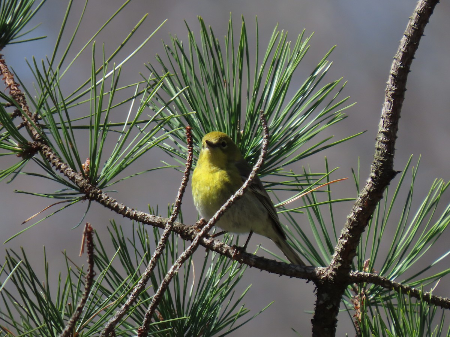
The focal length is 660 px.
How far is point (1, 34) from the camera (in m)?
0.347
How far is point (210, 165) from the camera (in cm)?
47.0
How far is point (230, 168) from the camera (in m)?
0.472
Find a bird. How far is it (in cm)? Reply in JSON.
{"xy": [225, 183], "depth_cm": 46.6}
